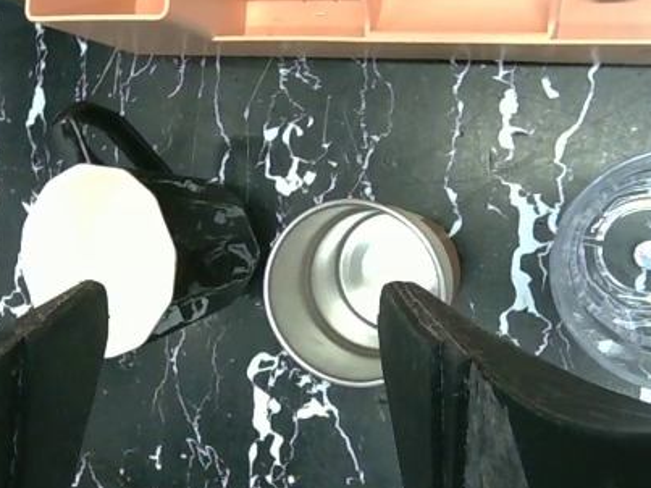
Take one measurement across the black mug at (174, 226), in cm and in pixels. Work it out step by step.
Physical size ≈ 11.0 cm
Edge pixels: (125, 118), (213, 310)
Size in the image = √((213 − 125)² + (310 − 118)²) = 211 px
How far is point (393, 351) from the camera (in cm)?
13.3
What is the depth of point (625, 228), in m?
0.292
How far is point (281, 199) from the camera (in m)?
0.360
